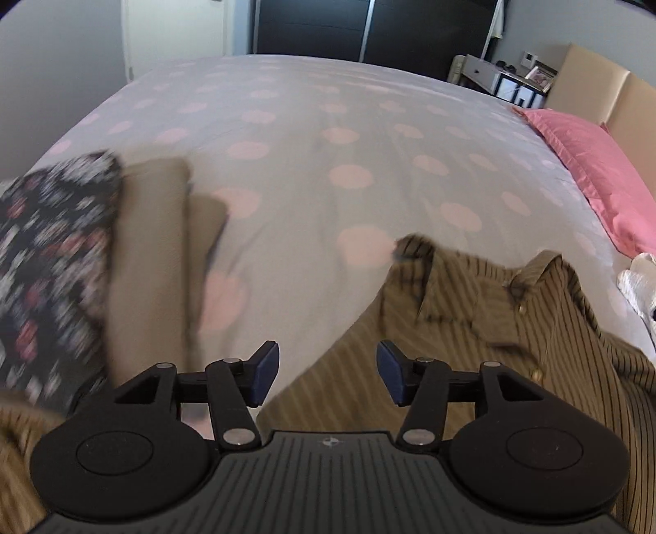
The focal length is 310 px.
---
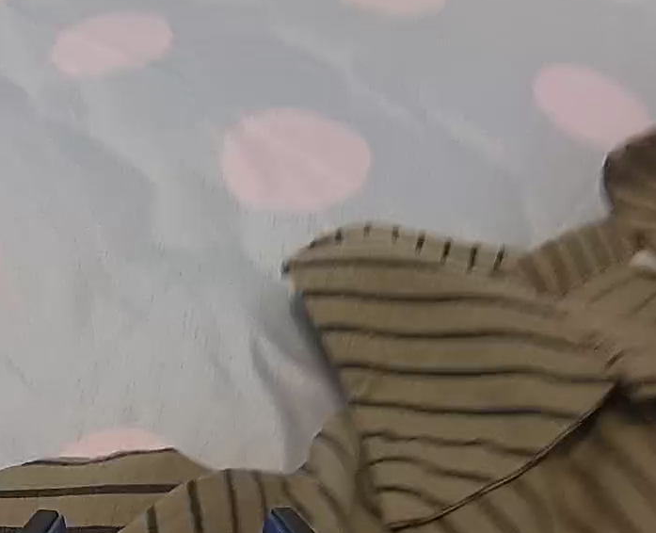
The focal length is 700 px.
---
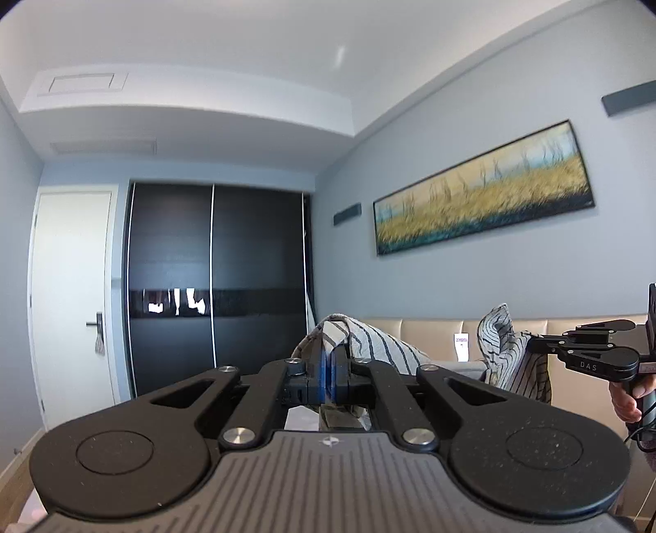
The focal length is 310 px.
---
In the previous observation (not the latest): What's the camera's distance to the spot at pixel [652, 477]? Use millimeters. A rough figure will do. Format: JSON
{"result_mm": 172}
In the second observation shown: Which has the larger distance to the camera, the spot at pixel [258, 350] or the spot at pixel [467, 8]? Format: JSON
{"result": "spot at pixel [467, 8]"}
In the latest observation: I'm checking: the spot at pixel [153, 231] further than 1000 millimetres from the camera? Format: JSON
{"result": true}
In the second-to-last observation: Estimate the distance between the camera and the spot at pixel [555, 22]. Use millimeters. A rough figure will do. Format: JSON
{"result_mm": 417}
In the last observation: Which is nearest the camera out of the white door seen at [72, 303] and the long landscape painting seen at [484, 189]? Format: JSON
{"result": "long landscape painting"}
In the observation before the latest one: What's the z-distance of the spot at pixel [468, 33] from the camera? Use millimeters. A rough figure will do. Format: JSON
{"result_mm": 395}
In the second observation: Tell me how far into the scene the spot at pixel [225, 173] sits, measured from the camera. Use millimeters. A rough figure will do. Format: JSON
{"result_mm": 301}
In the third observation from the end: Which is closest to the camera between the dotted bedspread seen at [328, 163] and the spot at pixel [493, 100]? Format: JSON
{"result": "dotted bedspread seen at [328, 163]"}
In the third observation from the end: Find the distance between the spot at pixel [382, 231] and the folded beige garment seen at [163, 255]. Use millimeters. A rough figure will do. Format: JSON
{"result_mm": 260}
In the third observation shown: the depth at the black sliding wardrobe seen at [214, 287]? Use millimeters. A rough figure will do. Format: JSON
{"result_mm": 2501}
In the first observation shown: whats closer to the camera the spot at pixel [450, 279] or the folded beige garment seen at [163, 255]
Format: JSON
{"result": "folded beige garment seen at [163, 255]"}
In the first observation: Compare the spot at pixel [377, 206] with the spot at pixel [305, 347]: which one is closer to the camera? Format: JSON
{"result": "spot at pixel [305, 347]"}
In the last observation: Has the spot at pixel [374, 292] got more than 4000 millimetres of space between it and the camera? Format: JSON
{"result": false}
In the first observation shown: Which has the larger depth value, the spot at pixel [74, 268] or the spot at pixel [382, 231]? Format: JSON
{"result": "spot at pixel [382, 231]"}
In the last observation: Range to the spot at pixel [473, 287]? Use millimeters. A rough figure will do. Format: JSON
{"result_mm": 1468}
